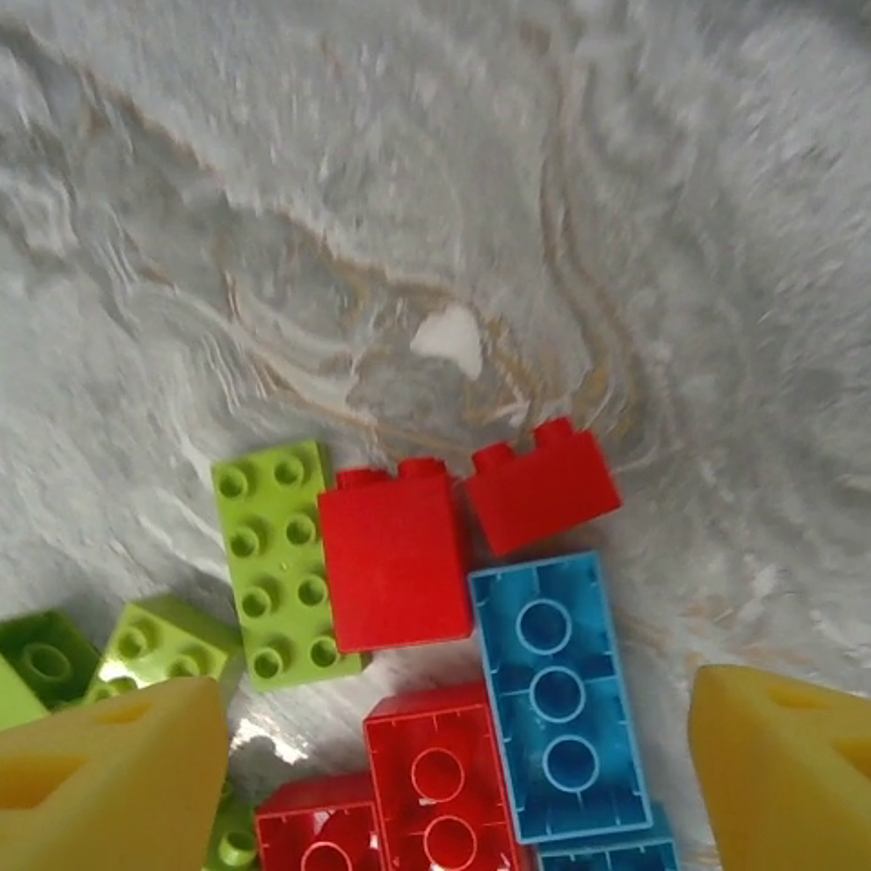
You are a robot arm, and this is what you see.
The true width of the blue brick at pixel (x=557, y=690) is 31 millimeters.
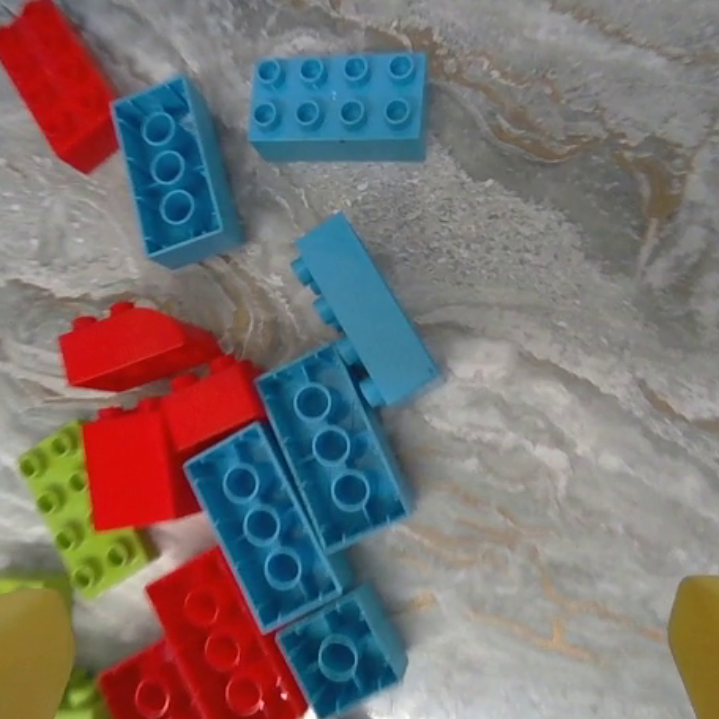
The true width of the light blue brick at pixel (x=246, y=495) is 30 millimeters.
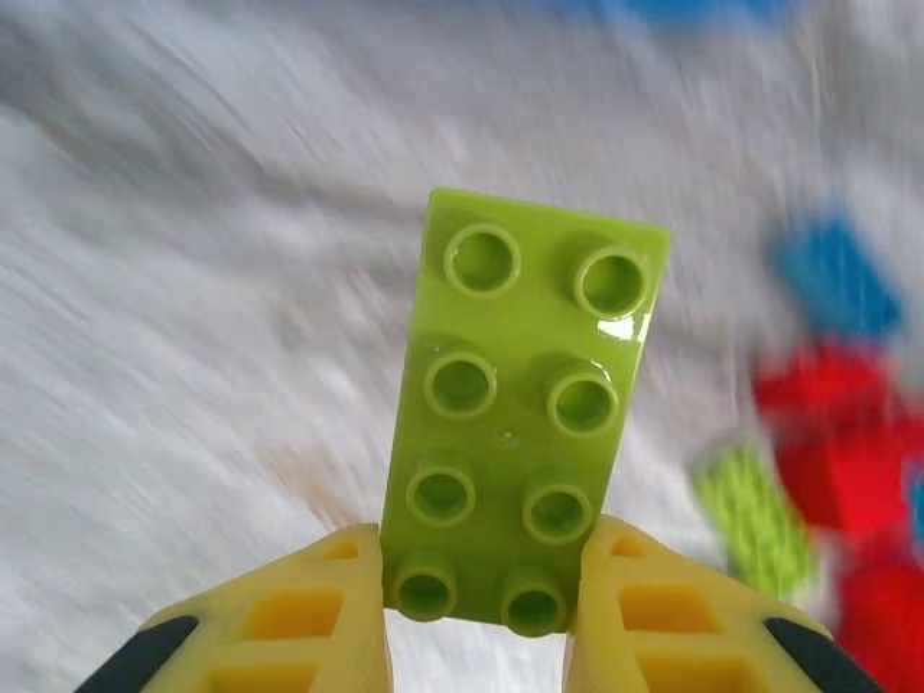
The true width of the lime green brick at pixel (x=534, y=306) is 31 millimeters.
